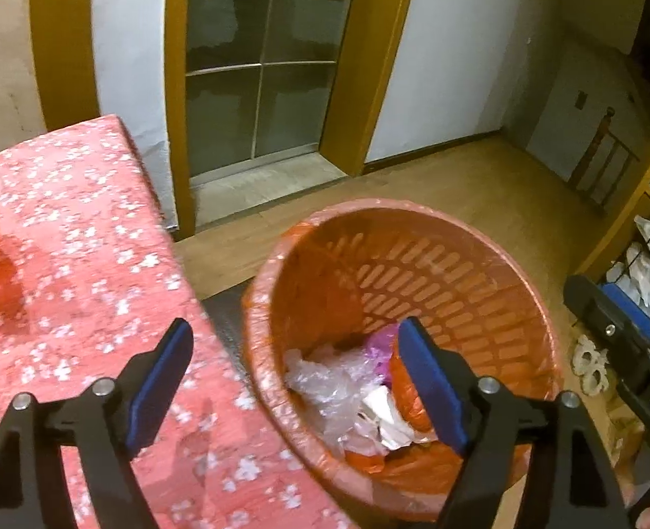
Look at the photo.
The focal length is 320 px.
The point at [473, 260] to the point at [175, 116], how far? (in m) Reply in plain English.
Measured point to point, the point at [473, 260] and the point at [175, 116] are 0.876 meters apart.

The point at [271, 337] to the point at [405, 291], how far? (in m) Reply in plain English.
Measured point to point, the point at [271, 337] and the point at [405, 291] are 0.234 meters apart.

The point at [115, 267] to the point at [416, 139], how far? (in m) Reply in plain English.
Measured point to point, the point at [115, 267] and the point at [416, 139] are 2.051 meters apart.

